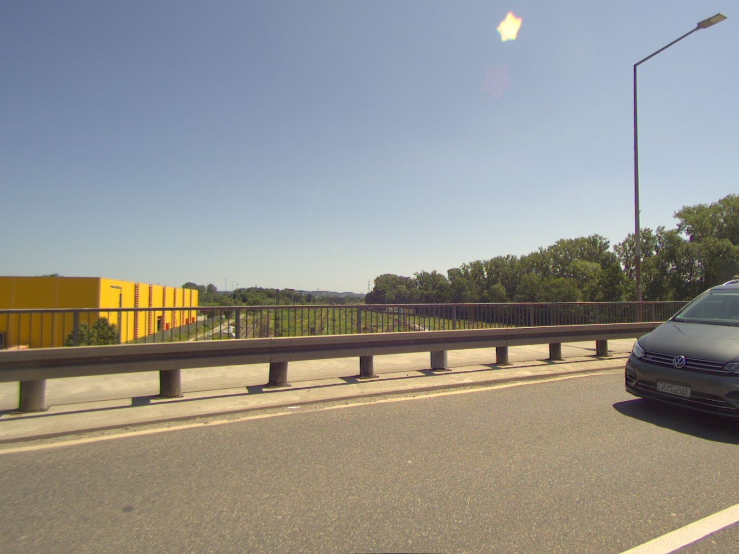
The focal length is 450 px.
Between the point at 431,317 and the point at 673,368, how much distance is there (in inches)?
224

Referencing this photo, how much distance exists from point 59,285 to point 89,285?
444 centimetres

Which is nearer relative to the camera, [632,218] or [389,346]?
[389,346]

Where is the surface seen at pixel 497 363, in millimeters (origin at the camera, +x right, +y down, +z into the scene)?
(2241, 1443, 7794)

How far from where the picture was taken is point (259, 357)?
585 centimetres

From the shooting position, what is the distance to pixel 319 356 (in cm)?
620

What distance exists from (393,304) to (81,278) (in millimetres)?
89140

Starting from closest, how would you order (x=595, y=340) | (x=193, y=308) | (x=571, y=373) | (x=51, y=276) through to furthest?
(x=571, y=373) → (x=193, y=308) → (x=595, y=340) → (x=51, y=276)

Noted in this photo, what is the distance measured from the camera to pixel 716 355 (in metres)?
4.98

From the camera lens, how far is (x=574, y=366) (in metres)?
7.67

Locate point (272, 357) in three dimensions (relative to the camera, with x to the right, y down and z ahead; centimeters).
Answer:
(-124, 100, 597)

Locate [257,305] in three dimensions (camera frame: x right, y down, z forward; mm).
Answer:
(-2129, 532, 8878)

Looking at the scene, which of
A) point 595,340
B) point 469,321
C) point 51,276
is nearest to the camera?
point 595,340

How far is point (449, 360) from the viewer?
831cm

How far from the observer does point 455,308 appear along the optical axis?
10779 mm

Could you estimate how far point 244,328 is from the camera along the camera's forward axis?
8856 millimetres

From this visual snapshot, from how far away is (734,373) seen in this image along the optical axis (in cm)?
475

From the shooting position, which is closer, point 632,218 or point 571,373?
point 571,373

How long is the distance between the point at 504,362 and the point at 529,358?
2.57 feet

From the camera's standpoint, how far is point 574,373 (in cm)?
727

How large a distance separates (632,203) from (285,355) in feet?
42.5

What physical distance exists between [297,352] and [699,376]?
487 centimetres
